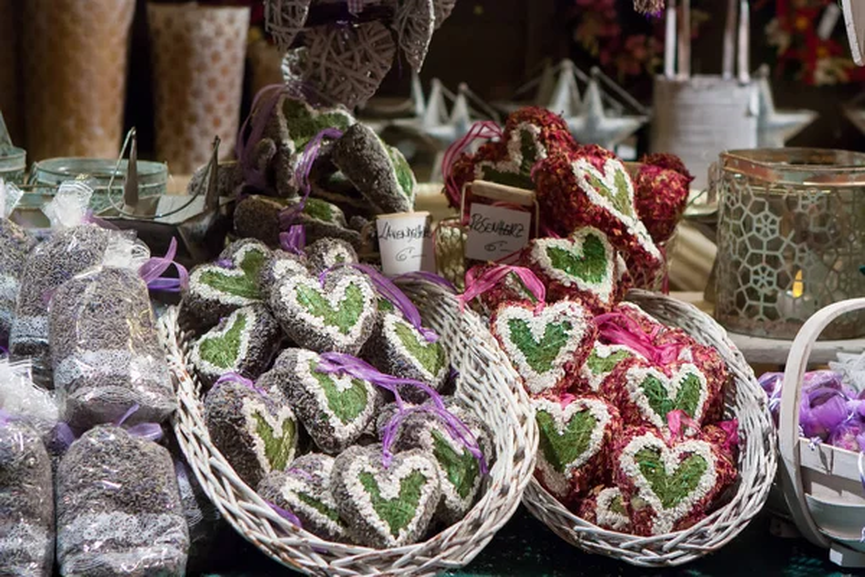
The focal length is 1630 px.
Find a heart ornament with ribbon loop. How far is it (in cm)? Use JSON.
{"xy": [596, 202], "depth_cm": 156.9}
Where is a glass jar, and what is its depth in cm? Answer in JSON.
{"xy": [97, 179], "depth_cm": 168.5}
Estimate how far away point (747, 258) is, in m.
1.780
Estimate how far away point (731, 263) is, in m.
1.800
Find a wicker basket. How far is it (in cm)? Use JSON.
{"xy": [353, 560], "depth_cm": 128.9}
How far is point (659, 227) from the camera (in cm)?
169.5
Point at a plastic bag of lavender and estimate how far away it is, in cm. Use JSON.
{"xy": [54, 273], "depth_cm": 143.7}
